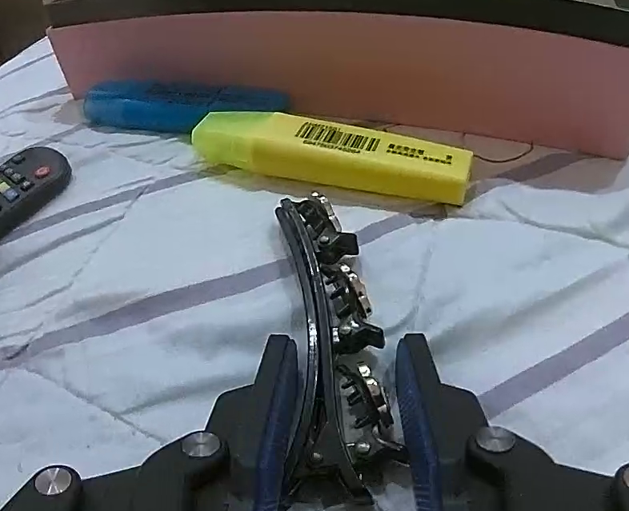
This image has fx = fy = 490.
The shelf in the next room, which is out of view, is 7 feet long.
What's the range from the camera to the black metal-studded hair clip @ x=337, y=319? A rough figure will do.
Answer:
approx. 13 cm
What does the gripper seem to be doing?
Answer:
Picking up or placing a dark, shiny item
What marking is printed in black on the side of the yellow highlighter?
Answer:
A barcode with small text
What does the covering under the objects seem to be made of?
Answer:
Fabric
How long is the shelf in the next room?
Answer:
7 feet
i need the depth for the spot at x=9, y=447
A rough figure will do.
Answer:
approx. 11 cm
